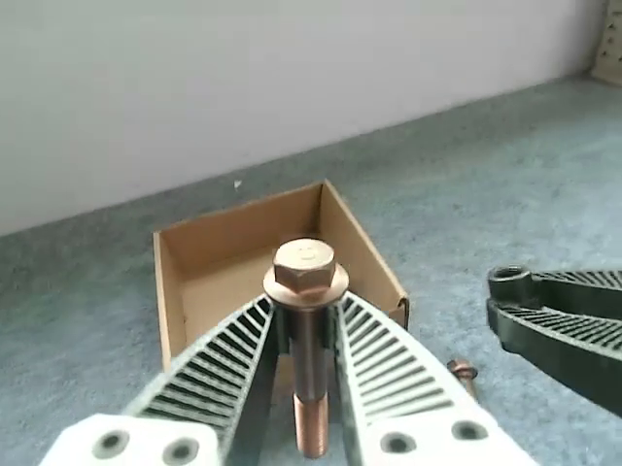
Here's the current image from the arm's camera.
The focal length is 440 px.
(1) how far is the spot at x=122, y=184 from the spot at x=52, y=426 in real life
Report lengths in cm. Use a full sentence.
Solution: Measured in 3D, the distance from the spot at x=52, y=426 to the spot at x=122, y=184 is 26 centimetres.
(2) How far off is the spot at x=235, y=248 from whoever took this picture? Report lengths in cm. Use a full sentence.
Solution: From where the picture was taken, the spot at x=235, y=248 is about 39 centimetres away.
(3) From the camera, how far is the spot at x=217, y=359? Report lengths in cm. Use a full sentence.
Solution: Seen from the camera, the spot at x=217, y=359 lies at a depth of 10 centimetres.
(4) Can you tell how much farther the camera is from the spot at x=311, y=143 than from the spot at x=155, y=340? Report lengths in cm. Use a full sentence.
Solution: The depth of the spot at x=311, y=143 minus the depth of the spot at x=155, y=340 comes out to 20 centimetres.
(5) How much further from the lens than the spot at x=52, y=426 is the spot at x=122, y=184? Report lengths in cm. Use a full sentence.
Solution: Compared with the spot at x=52, y=426, the spot at x=122, y=184 is farther from the lens by 19 centimetres.
